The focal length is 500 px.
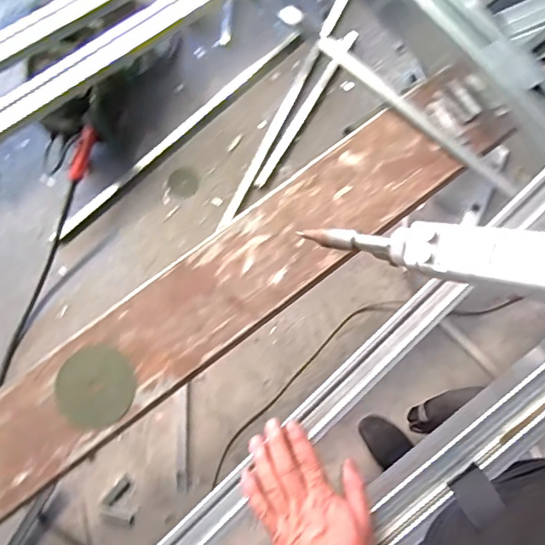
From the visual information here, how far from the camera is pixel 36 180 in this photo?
1.460 metres

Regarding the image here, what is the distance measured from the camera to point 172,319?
704mm

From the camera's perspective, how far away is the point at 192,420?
129.2 centimetres

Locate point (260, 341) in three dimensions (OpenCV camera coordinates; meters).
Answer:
(-0.033, 0.186, 1.332)

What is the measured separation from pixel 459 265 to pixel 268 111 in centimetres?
129.6

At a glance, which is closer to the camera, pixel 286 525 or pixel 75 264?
pixel 286 525

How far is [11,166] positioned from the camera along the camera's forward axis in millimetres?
1451

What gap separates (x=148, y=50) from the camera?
4.762 ft

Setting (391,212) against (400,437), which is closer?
(391,212)

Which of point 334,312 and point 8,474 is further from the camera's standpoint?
point 334,312

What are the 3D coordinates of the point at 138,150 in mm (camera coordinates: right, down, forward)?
(-410, -373, 1518)

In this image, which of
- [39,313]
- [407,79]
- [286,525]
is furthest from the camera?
[39,313]

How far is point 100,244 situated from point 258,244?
83.8cm

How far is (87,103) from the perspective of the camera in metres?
1.327

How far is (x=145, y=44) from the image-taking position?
1.440 m

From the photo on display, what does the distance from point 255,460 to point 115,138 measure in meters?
1.151

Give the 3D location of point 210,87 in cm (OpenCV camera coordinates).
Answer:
(-20.0, -60.1, 161.2)

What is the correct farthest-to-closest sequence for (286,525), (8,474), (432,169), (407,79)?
(407,79), (432,169), (8,474), (286,525)

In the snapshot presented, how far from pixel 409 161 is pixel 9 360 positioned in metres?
1.173

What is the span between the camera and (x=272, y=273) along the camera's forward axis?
2.364 feet

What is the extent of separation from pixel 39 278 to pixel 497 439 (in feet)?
4.188

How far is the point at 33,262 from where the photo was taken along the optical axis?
1443mm

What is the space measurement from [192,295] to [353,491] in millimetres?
338
